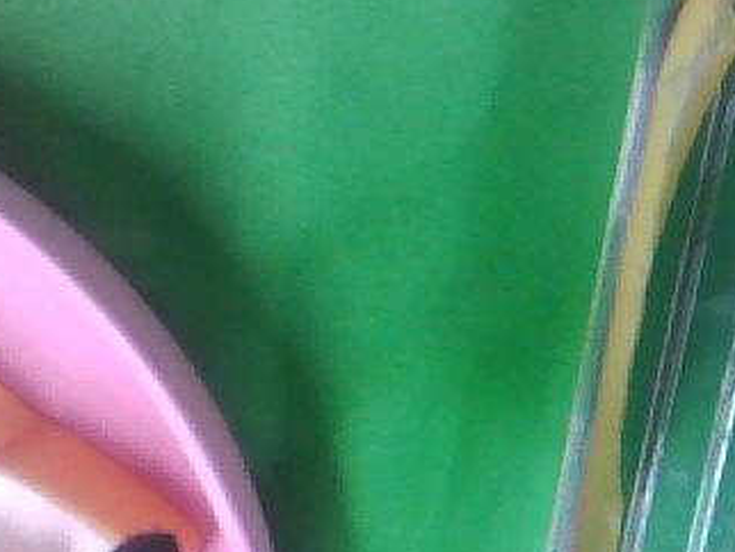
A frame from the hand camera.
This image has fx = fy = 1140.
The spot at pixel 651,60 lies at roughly 186 mm from the camera.
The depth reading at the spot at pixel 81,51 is 203 mm.
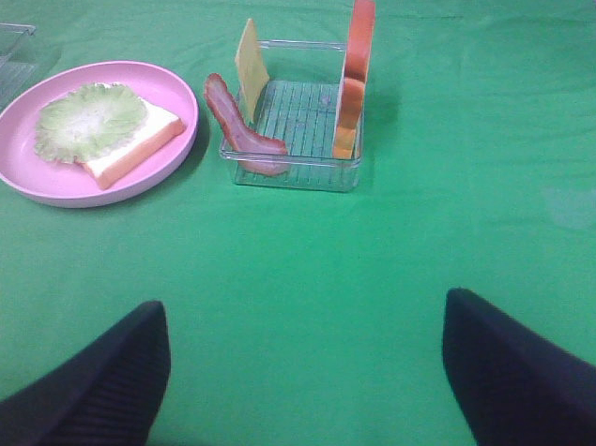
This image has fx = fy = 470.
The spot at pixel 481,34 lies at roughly 608 mm from the camera.
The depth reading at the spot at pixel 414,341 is 362 mm.
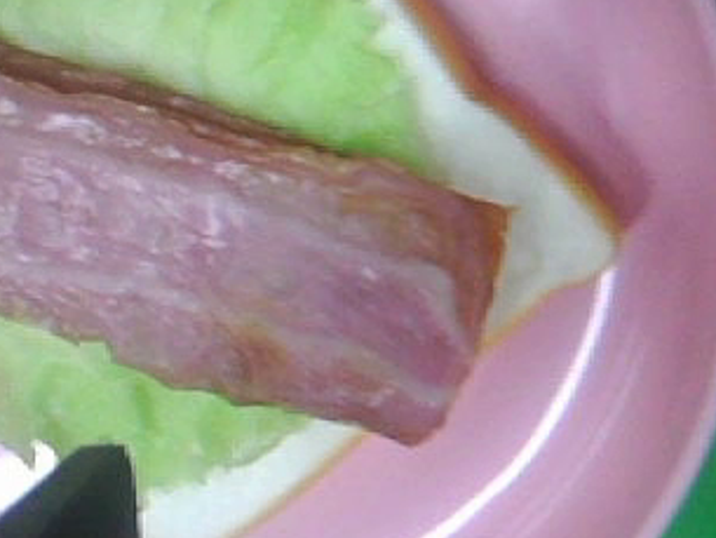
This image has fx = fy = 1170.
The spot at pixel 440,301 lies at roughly 185 mm from the camera.
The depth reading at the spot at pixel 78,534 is 105 mm.
